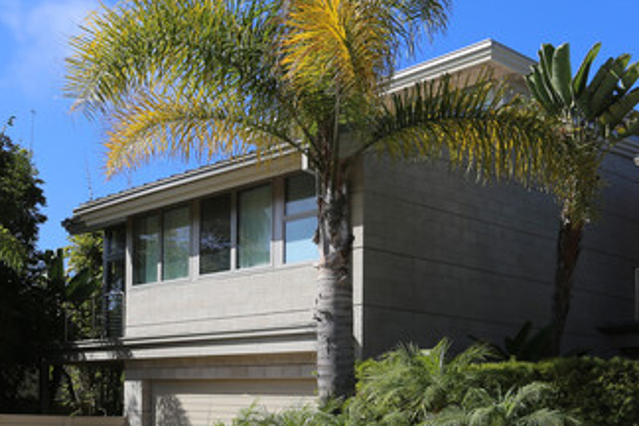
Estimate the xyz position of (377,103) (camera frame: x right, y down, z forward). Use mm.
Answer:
(710, -1325, 12062)

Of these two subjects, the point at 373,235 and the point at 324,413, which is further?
the point at 373,235

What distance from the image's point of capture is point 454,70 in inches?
611

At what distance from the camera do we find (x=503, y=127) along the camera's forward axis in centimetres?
1245

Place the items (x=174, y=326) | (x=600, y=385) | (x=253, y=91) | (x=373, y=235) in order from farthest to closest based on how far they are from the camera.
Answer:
(x=174, y=326) > (x=373, y=235) > (x=253, y=91) > (x=600, y=385)

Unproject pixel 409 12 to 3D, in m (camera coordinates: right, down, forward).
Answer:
(1.15, -2.56, 12.76)

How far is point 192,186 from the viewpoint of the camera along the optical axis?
59.5 feet

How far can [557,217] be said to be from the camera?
61.9ft

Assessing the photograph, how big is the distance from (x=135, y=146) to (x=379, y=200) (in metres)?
4.16

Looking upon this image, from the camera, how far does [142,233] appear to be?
20297mm

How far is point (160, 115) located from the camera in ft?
42.3

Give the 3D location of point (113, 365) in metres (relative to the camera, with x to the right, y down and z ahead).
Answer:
(-4.63, 3.44, 22.37)

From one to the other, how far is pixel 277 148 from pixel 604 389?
566 cm

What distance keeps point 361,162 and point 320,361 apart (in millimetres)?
3879

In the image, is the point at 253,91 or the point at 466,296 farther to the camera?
the point at 466,296

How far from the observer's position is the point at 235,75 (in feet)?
41.9

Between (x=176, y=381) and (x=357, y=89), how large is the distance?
9271 mm

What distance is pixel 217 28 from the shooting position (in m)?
12.7

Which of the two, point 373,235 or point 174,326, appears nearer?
point 373,235

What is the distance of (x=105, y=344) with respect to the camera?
19.9 m

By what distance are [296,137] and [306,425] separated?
3937mm

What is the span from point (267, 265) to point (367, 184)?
2.66m

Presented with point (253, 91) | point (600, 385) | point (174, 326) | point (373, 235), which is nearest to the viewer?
point (600, 385)
